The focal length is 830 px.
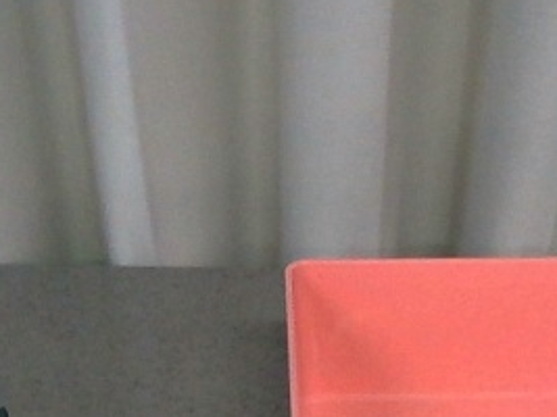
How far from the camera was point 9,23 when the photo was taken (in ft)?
2.158

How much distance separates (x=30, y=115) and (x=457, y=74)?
1.165 feet

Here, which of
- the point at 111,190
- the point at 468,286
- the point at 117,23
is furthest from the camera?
the point at 111,190

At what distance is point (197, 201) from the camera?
0.716 metres

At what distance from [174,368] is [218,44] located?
0.251 m

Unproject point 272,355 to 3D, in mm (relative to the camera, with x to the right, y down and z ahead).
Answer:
(-5, 111, 618)

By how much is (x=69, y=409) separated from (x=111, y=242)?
0.706 ft

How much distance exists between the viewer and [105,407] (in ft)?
1.845

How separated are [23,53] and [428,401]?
0.417m

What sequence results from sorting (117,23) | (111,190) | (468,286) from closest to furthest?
(468,286), (117,23), (111,190)

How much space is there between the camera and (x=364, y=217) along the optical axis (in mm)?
708

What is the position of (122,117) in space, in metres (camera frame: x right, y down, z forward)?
(-0.124, -0.071, 0.664)

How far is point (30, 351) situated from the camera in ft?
2.037

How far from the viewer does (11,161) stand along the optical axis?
711 millimetres

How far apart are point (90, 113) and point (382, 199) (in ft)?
0.824

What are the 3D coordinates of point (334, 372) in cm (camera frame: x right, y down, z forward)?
(3.8, 11.1, 55.9)

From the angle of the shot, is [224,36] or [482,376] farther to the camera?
[224,36]

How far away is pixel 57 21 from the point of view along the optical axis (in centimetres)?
66.8

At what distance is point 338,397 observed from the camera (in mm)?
565

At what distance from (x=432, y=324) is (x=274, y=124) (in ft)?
0.786

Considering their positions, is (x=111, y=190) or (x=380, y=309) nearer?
(x=380, y=309)

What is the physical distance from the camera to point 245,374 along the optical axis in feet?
1.957

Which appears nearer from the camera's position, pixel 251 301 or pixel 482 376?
pixel 482 376
